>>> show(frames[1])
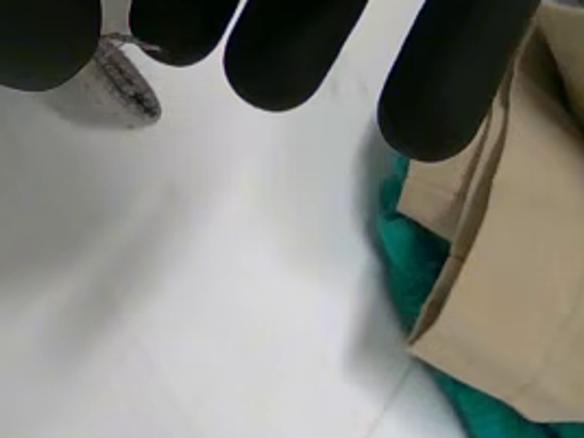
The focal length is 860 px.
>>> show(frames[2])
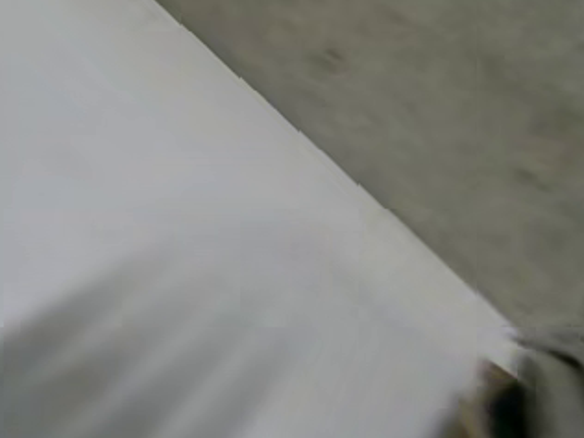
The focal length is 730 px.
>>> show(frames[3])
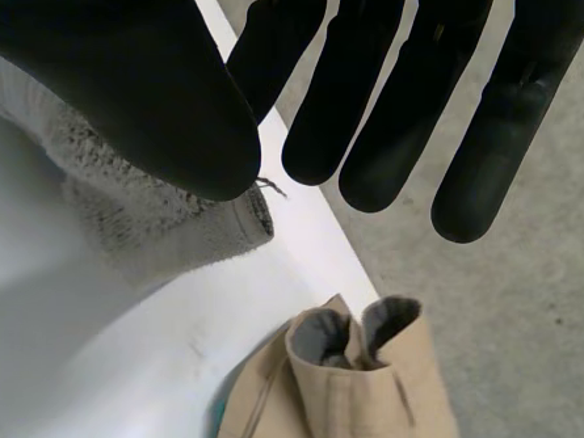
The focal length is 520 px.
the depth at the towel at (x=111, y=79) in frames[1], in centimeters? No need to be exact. 24 centimeters
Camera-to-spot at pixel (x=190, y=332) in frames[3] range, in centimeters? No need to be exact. 41 centimeters
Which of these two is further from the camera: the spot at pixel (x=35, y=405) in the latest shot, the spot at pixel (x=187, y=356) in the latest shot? the spot at pixel (x=187, y=356) in the latest shot
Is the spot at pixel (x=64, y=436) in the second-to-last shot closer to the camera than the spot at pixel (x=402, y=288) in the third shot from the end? yes
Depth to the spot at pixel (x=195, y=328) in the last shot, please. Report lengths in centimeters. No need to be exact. 42 centimeters
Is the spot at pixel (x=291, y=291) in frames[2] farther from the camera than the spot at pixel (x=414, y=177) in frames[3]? no
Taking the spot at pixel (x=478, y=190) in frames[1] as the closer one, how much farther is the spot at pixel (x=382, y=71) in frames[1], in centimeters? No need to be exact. 9 centimeters
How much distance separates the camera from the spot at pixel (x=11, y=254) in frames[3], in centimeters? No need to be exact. 32 centimeters
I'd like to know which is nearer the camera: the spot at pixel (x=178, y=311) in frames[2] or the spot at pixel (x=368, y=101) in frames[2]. the spot at pixel (x=178, y=311) in frames[2]
